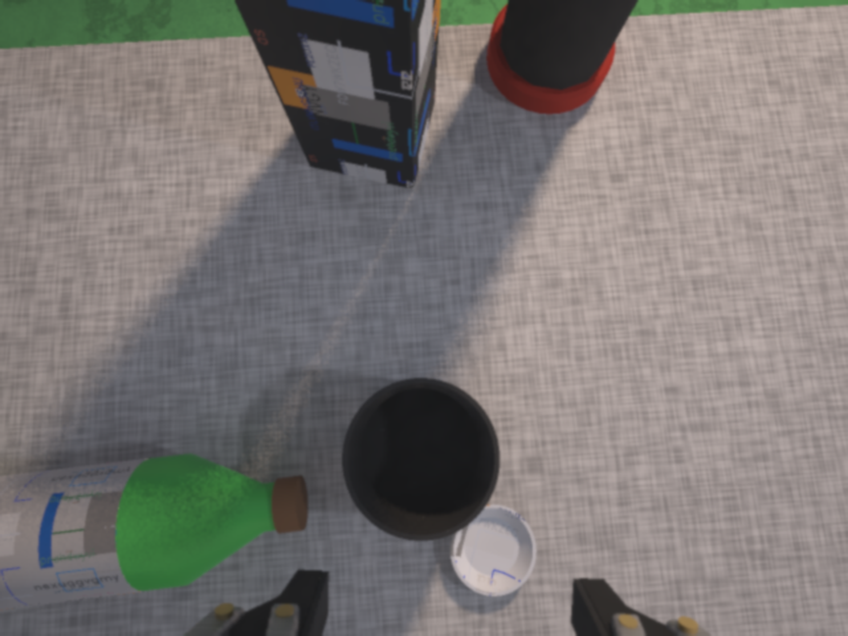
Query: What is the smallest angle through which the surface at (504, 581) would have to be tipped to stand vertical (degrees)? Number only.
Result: 46
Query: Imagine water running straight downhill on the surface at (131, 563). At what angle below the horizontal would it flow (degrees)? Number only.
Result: 24
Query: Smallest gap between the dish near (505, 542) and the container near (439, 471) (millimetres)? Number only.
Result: 8
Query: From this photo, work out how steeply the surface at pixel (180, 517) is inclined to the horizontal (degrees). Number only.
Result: 29
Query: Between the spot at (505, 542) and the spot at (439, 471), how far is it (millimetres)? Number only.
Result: 61
